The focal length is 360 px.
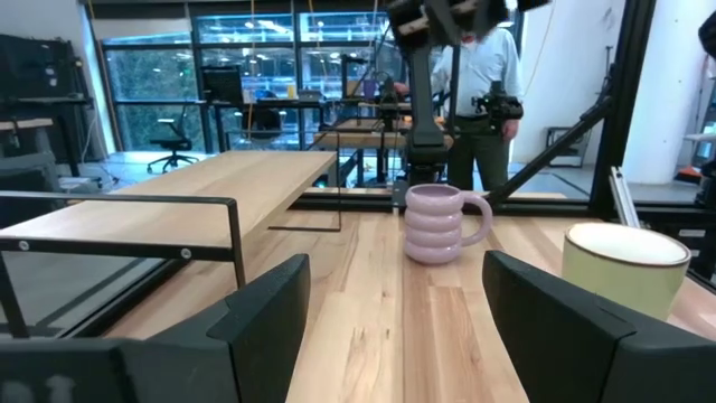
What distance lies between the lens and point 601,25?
3.78 meters

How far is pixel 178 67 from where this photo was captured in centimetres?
413.7

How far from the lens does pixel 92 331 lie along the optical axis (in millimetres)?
384

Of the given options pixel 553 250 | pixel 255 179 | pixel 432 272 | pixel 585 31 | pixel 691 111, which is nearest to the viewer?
pixel 255 179

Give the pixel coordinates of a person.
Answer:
[481,83]

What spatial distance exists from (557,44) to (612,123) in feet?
12.75

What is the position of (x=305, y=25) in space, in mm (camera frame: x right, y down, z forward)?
(-609, -1967, 3938)

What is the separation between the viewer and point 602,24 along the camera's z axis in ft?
12.40

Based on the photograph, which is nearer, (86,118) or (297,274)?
(297,274)

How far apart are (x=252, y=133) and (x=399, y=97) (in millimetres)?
1639

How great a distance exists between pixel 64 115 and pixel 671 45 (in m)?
5.87

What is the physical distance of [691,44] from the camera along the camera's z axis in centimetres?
332.8

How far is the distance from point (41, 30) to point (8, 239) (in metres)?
5.04

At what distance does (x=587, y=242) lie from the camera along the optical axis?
33.0cm

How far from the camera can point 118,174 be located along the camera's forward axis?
3706 mm

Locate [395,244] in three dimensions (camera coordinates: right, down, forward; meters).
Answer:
(0.057, 0.066, 0.616)

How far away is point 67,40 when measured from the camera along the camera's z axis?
11.707ft

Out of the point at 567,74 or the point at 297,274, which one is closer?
the point at 297,274
